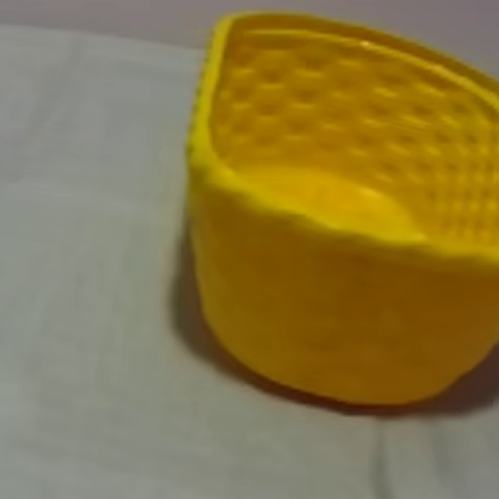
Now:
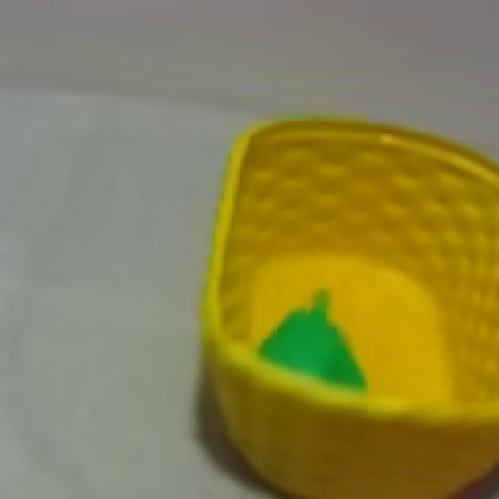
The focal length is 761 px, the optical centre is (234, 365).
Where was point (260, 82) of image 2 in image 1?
hidden
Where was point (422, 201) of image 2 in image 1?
[400, 112]
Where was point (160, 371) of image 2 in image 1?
[128, 264]
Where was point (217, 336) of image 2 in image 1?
[206, 161]
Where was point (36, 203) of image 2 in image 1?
[0, 116]
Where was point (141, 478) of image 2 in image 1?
[107, 362]
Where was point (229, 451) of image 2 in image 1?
[203, 340]
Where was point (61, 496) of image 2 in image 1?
[17, 377]
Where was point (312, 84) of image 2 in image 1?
hidden
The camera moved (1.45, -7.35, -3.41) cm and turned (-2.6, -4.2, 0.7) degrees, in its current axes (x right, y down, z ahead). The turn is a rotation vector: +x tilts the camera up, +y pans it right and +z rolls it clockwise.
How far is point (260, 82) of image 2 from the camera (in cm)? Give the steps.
In image 1: hidden, so can't triangulate
Estimated depth ~ 58.9 cm
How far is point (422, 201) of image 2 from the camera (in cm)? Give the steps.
In image 1: (400, 112)
Lens distortion: too large to triangulate
Estimated depth ~ 45.6 cm
